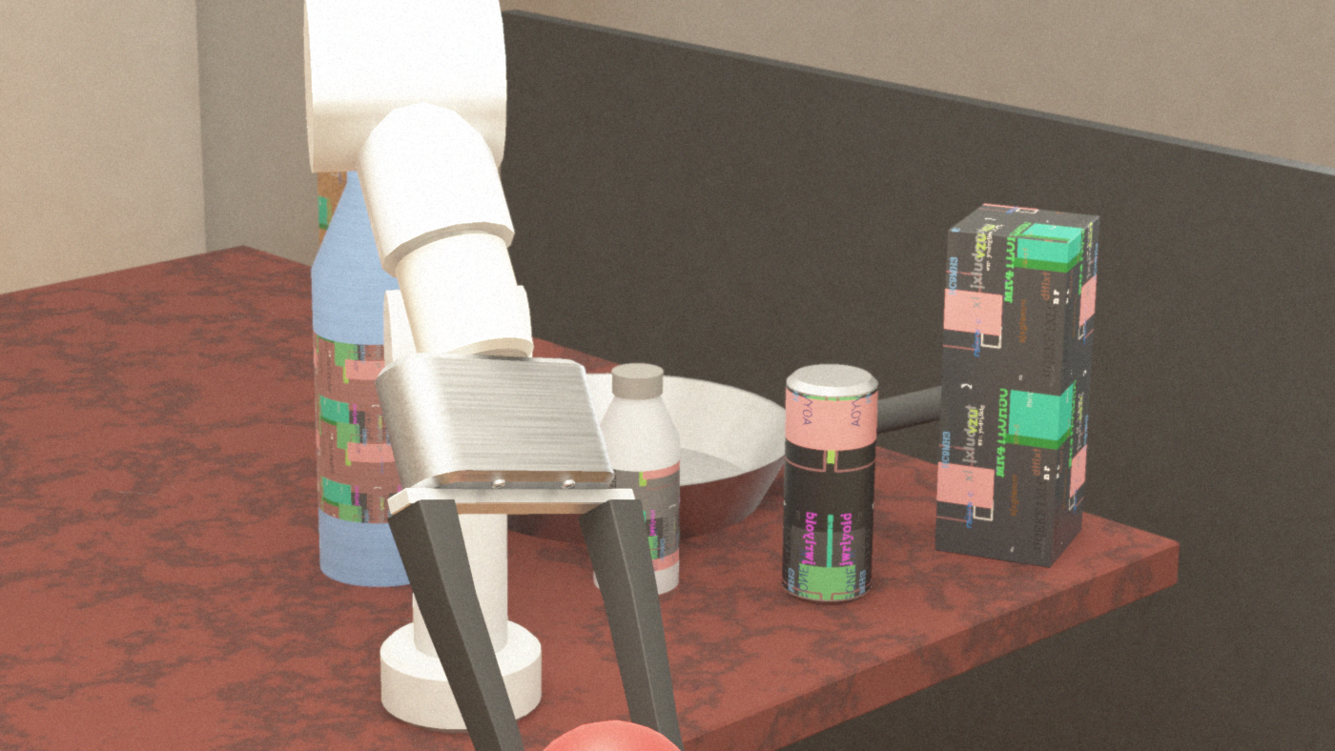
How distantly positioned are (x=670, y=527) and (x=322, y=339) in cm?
23.2

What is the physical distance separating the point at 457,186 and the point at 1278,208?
1.112m

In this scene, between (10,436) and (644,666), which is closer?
(644,666)

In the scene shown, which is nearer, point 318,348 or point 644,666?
point 644,666

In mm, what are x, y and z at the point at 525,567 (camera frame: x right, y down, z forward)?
(-86, 116, 1656)

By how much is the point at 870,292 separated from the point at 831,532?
71.8 cm

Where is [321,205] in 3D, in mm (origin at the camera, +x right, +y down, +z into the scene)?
(-642, -316, 5078)

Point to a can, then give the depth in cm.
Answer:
(829, 483), 157.6 cm

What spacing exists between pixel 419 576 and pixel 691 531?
0.779 metres

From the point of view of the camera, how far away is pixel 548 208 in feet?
8.396

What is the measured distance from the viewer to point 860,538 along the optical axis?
1.593 m

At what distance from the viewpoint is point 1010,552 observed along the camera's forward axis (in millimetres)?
1670

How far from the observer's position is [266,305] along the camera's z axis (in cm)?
220.8

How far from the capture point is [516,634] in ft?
4.807

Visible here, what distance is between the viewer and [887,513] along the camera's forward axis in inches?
69.05

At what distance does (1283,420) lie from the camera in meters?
2.005

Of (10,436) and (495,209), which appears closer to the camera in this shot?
(495,209)

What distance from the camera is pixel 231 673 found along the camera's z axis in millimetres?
1499
